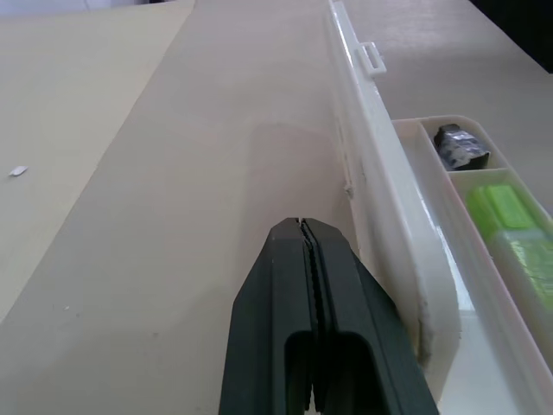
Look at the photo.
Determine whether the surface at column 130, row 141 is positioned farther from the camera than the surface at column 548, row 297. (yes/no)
yes
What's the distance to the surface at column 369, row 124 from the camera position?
102mm
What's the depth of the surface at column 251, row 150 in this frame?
273mm
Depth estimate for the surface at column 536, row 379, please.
134mm
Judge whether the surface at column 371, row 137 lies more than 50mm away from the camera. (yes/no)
yes
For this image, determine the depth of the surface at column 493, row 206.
189mm
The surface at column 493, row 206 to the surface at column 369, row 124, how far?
131mm
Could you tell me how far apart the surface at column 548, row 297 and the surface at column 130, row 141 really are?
317mm
